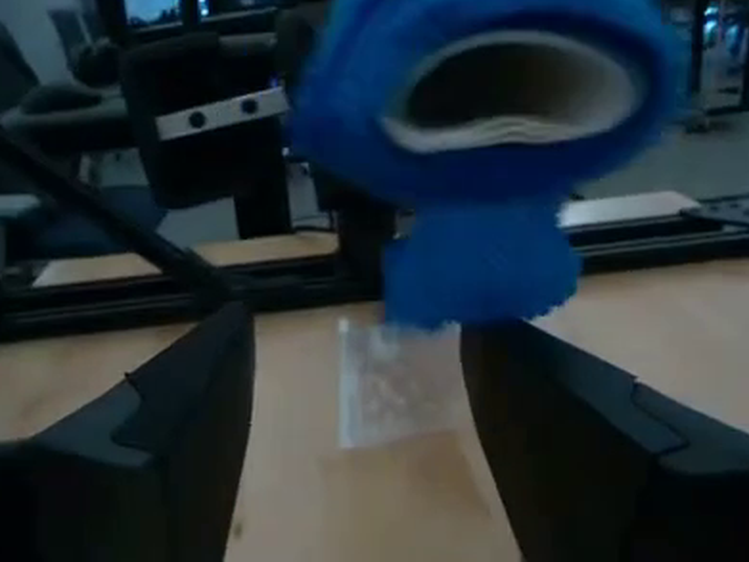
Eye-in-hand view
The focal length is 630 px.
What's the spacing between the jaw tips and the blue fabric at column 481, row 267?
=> Roughly 2.9 cm
